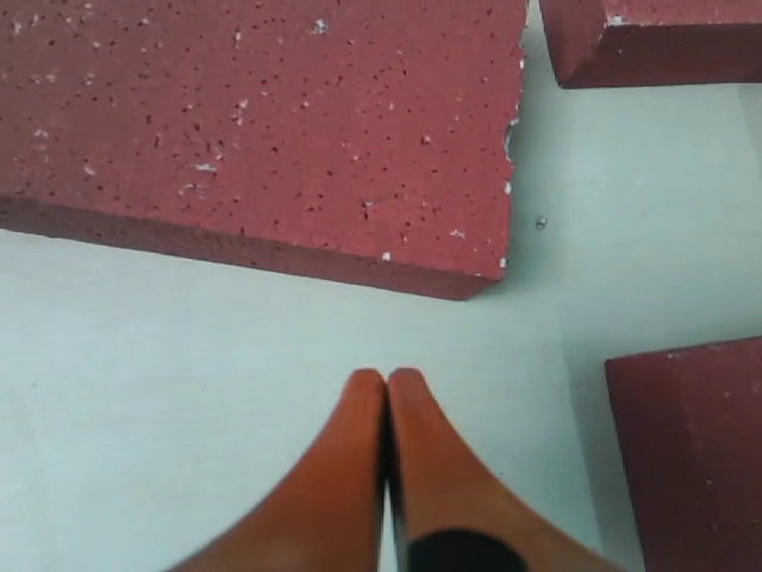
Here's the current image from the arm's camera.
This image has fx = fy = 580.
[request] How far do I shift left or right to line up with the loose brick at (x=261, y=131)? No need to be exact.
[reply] left by 4 cm
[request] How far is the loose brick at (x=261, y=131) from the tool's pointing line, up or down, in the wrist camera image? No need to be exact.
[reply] up by 4 cm
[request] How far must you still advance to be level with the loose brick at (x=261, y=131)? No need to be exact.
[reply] 10 cm
